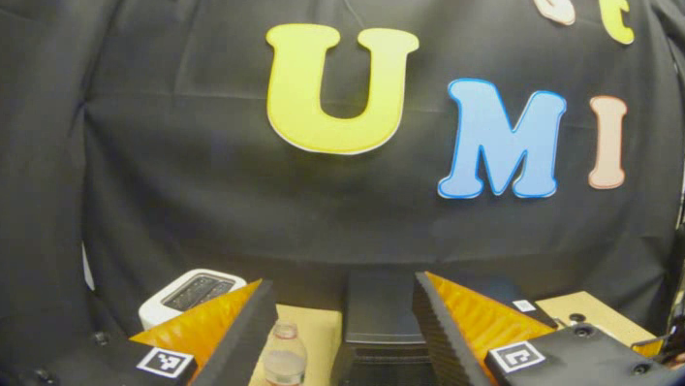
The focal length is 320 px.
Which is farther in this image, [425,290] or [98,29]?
[98,29]

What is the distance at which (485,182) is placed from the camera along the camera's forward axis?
717 millimetres

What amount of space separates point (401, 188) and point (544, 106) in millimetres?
467

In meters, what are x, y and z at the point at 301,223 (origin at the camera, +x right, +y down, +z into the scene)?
(-0.094, 0.082, 0.714)

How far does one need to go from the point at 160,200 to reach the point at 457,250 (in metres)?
0.759

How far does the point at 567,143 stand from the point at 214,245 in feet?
3.238

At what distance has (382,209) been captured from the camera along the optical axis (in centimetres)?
71.3

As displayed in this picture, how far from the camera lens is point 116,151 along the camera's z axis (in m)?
0.654

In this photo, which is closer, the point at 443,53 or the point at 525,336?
the point at 525,336

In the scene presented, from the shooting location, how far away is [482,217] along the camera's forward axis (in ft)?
2.372

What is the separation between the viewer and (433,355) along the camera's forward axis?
0.354 feet

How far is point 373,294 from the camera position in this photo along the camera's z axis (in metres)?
0.524

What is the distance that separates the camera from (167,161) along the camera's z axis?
2.205ft

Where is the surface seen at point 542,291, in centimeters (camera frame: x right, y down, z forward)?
(59.9, 37.0, 76.5)

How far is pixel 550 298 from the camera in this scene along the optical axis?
764mm

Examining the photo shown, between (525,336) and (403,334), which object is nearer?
(525,336)

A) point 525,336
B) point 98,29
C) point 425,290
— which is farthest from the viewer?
point 98,29

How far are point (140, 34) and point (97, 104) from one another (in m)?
0.250

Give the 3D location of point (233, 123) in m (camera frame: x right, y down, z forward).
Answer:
(-0.250, -0.174, 0.661)

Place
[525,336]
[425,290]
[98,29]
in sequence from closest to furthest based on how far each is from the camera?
[525,336] → [425,290] → [98,29]

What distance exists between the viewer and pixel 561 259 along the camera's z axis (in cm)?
74.3

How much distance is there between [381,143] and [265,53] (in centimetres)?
35.9

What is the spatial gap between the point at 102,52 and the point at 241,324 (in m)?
0.932
